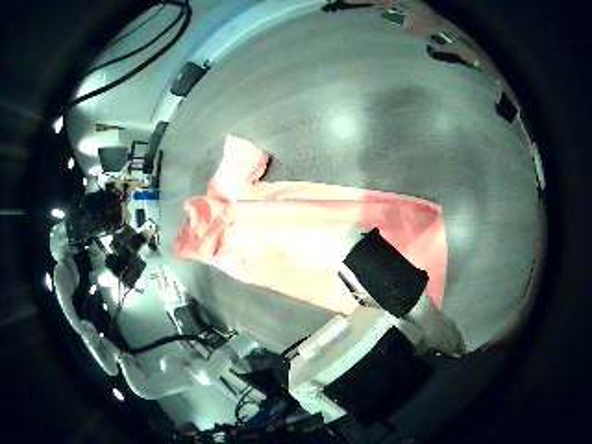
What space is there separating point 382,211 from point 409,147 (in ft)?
0.358

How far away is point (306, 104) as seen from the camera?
0.215m

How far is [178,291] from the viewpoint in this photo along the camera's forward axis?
5.964 feet

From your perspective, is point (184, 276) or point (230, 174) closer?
point (230, 174)

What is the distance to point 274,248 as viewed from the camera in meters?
0.245

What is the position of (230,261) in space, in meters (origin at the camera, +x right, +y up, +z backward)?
(-0.130, -0.093, -0.277)

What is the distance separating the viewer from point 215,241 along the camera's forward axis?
30.9 cm

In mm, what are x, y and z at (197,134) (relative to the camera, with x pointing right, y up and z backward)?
(-380, 341, -440)

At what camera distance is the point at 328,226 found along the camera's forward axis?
0.192 metres

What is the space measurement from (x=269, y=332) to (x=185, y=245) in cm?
32.9

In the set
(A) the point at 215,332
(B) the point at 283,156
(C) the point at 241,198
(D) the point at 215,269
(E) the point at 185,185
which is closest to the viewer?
(B) the point at 283,156

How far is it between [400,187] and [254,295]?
38.7cm

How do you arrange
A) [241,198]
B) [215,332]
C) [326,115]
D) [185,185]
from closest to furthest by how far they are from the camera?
1. [326,115]
2. [241,198]
3. [185,185]
4. [215,332]

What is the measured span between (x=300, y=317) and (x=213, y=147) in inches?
20.53

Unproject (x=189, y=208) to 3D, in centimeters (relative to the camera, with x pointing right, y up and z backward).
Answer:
(-23.5, 2.4, -27.9)

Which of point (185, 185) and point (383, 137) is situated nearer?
point (383, 137)

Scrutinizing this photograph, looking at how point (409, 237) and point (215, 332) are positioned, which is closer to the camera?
point (409, 237)

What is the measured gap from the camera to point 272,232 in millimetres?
246

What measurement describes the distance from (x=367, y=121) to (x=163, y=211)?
1.197m

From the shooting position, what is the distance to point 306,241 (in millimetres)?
214

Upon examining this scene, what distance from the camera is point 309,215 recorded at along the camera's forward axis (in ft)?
0.656

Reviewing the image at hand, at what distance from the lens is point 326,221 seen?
0.191m

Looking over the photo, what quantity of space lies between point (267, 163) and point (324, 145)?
0.120 meters
